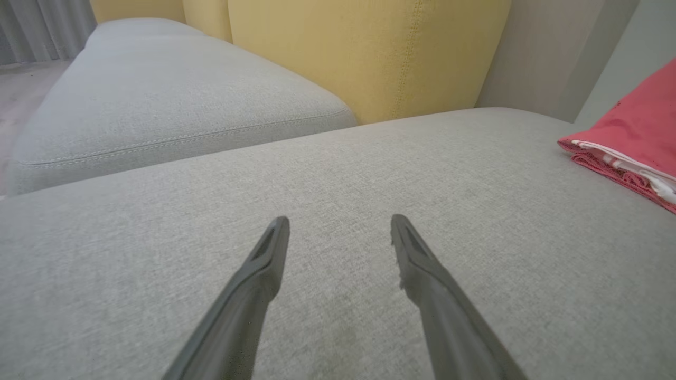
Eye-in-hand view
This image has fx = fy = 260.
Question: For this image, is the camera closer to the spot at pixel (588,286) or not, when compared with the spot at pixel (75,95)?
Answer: yes

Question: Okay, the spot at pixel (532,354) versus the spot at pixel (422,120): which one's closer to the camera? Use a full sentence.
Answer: From the camera's viewpoint, the closer of the spot at pixel (532,354) and the spot at pixel (422,120) is the spot at pixel (532,354).

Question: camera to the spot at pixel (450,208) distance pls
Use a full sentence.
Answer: The camera is separated from the spot at pixel (450,208) by 18.2cm.

